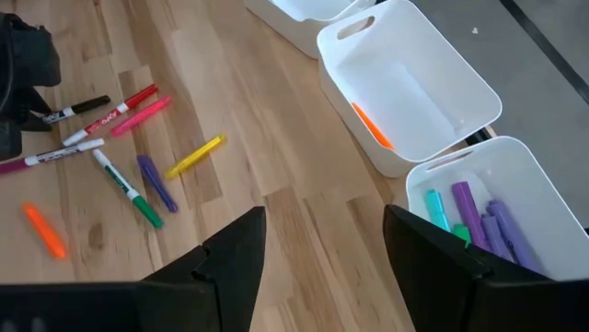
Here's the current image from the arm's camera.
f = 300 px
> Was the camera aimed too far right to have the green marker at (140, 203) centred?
yes
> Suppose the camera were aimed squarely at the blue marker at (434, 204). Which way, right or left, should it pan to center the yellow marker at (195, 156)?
left
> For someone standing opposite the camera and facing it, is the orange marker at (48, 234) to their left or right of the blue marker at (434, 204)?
right
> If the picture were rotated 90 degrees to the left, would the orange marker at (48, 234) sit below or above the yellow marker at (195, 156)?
below
